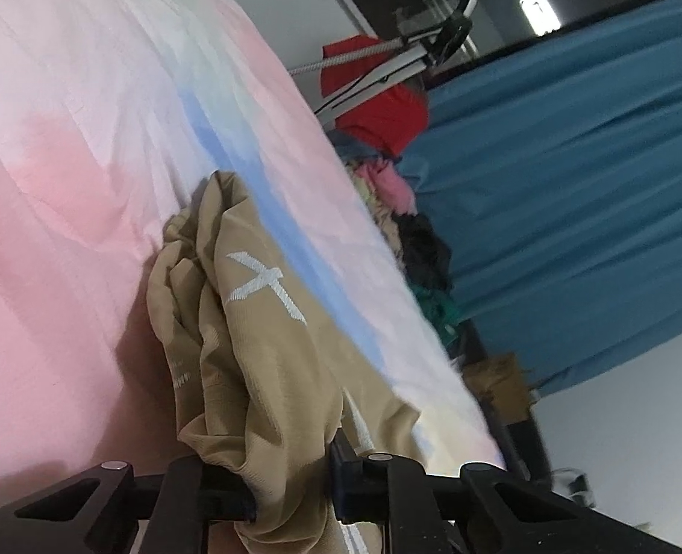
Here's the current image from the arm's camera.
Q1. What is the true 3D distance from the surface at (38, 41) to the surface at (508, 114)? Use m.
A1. ~1.64 meters

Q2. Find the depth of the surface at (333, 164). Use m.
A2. ~0.71 meters

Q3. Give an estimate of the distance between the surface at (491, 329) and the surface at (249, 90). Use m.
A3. ~1.73 meters

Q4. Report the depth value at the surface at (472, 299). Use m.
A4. ~1.92 meters

